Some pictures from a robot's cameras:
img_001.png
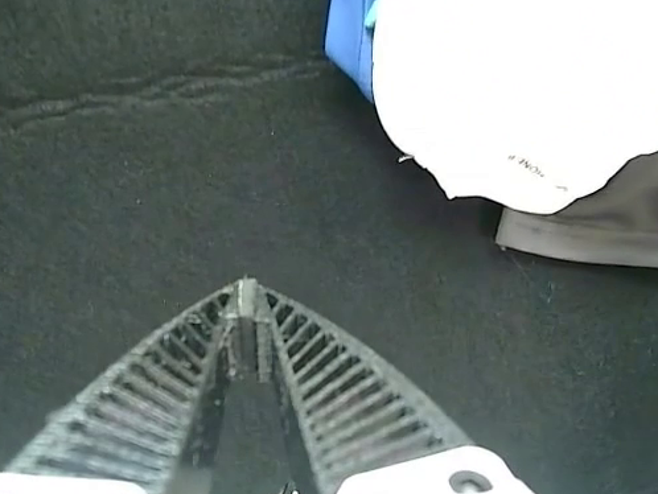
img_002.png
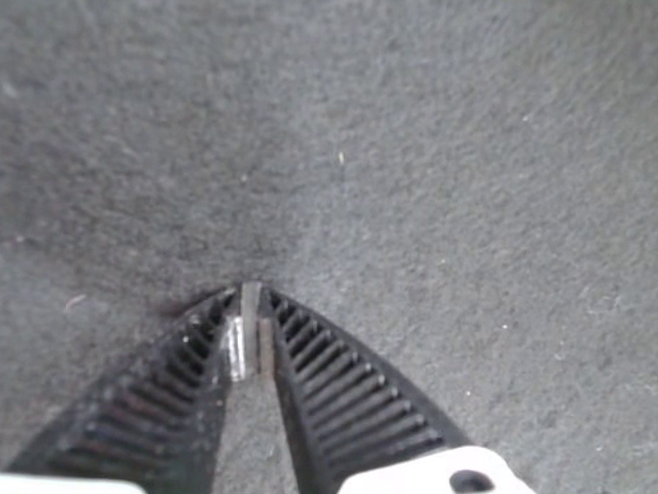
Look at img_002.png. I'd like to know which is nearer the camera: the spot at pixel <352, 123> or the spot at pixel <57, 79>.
the spot at pixel <57, 79>
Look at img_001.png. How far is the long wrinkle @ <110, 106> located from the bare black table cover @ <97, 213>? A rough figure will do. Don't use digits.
six centimetres
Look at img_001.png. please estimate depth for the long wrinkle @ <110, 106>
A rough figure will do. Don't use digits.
thirty-one centimetres
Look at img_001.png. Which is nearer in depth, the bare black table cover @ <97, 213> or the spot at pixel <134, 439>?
the spot at pixel <134, 439>
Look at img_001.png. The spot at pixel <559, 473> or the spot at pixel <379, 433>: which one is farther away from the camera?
the spot at pixel <559, 473>
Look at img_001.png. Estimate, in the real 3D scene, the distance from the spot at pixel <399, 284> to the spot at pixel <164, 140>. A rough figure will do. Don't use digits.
fifteen centimetres
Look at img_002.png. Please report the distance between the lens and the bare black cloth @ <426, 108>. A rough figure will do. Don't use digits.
fourteen centimetres
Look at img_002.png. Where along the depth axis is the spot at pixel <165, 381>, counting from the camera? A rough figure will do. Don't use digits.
ten centimetres
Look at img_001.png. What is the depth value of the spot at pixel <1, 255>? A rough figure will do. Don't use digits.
thirty-two centimetres
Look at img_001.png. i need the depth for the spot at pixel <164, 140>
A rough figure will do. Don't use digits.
thirty-one centimetres
